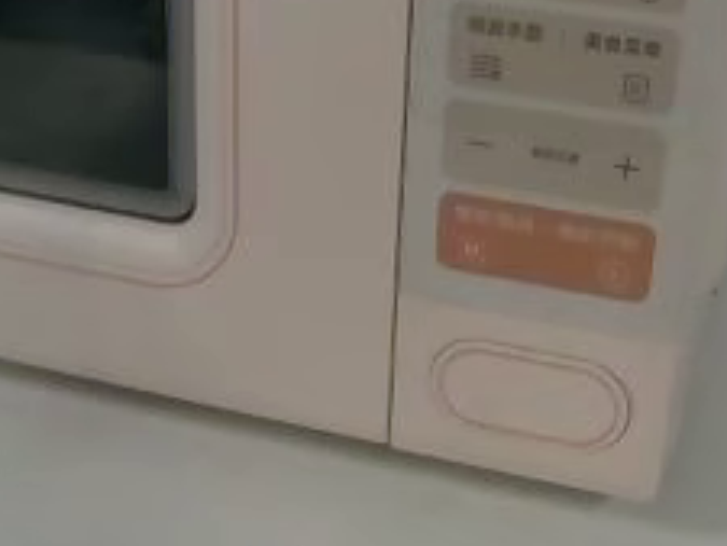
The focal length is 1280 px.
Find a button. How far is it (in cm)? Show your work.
Position in the image: (525, 392)
Endpoints: (435, 374), (628, 413)
Apparent size = √((628 − 435)² + (413 − 374)²) = 197 px
Physical size ≈ 5.5 cm
Depth = focal length × physical size ÷ apparent size = 1280 × 5.5 ÷ 197 = 35.7 cm
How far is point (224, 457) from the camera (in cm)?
38.8
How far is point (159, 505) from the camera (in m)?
0.364
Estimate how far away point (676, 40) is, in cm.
31.0
